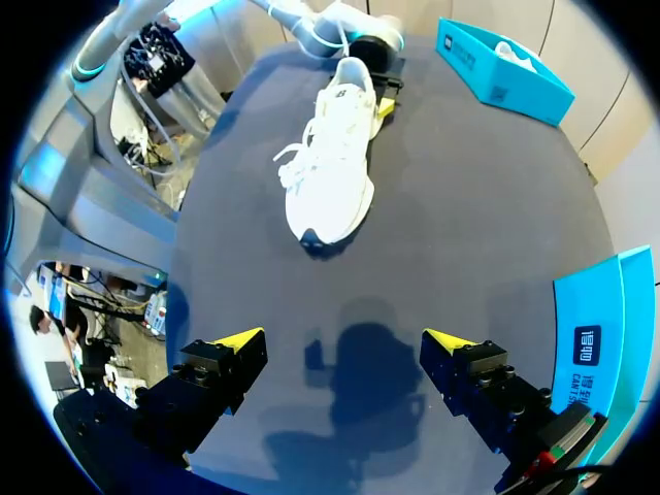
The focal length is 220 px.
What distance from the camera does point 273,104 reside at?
0.387m

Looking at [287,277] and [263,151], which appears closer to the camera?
[287,277]

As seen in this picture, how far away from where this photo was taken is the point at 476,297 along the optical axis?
0.235 m

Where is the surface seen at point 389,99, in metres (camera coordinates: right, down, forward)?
(0.074, -0.255, 0.287)

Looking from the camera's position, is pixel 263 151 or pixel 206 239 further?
pixel 263 151

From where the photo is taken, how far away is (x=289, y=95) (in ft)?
1.287

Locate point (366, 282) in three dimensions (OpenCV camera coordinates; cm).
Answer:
(2.6, 3.4, 25.7)

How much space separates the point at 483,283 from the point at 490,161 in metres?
0.216

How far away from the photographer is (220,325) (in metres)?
0.259

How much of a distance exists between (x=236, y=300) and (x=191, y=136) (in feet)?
7.764

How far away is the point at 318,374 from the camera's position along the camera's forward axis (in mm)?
231

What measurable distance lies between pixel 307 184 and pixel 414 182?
0.154 m

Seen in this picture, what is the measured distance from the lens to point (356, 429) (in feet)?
0.669

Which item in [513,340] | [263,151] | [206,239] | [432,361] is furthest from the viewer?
[263,151]

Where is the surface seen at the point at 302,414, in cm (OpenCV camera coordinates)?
(-5.3, 20.3, 21.6)

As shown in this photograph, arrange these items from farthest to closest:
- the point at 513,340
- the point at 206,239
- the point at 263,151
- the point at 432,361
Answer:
the point at 263,151 > the point at 206,239 > the point at 513,340 > the point at 432,361

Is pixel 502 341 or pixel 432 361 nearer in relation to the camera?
pixel 432 361

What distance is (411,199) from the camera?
281 mm

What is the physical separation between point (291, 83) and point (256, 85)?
0.126m

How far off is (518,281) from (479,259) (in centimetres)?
7.4

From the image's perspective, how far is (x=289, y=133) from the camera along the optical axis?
1.136 feet

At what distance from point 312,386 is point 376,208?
242mm

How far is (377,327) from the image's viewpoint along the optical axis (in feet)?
0.789
